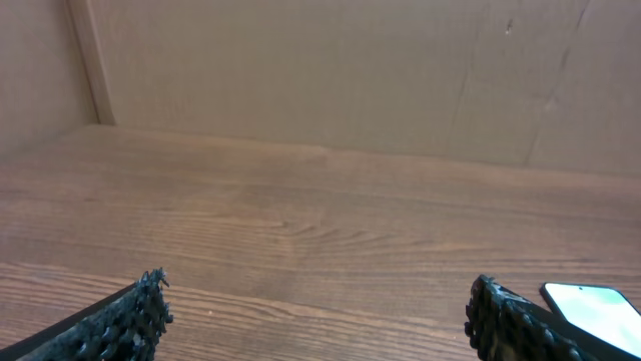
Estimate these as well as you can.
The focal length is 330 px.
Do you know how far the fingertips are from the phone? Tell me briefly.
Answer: Distance from the fingertips to the phone: 341 mm.
